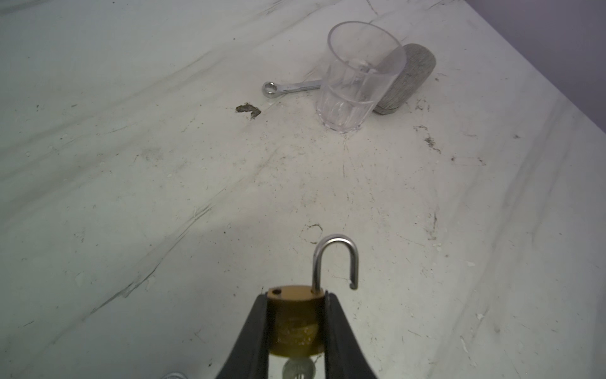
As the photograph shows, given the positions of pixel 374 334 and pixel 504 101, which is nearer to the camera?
pixel 374 334

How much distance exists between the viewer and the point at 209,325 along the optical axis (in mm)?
176

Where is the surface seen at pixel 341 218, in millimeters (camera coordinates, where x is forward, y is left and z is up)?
(231, -48, -32)

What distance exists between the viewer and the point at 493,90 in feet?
1.23

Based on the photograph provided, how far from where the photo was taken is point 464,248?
0.24m

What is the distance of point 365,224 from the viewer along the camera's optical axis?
0.23 meters

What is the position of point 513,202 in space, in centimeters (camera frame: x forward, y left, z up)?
(27.3, -27.7, -1.9)

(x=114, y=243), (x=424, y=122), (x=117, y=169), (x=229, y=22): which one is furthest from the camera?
(x=229, y=22)

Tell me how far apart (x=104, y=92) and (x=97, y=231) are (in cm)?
16.9

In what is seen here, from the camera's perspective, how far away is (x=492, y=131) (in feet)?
1.07

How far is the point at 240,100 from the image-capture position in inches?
11.15

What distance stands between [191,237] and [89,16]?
1.192ft

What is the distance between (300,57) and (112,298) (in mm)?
356

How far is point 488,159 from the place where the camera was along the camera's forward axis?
300mm

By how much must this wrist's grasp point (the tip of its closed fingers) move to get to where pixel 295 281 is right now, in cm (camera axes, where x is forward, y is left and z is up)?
(10.4, 0.2, -3.2)

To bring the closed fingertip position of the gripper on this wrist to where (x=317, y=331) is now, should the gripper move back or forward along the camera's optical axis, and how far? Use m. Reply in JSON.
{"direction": "back", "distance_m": 0.022}

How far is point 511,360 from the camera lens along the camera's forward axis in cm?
19.5

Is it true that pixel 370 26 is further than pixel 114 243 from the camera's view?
Yes

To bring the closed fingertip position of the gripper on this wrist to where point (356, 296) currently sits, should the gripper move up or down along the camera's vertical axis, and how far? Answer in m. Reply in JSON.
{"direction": "down", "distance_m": 0.045}

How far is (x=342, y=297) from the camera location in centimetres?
19.8

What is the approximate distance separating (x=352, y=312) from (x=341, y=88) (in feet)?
0.67

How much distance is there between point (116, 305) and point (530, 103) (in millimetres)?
630

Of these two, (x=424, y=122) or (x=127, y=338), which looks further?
(x=424, y=122)

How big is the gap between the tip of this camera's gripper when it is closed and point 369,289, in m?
0.14

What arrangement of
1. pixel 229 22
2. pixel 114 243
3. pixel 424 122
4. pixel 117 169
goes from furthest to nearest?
1. pixel 229 22
2. pixel 424 122
3. pixel 117 169
4. pixel 114 243

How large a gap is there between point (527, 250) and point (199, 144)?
39.7cm

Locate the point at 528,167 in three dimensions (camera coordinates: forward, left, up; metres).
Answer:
(0.304, -0.329, 0.025)
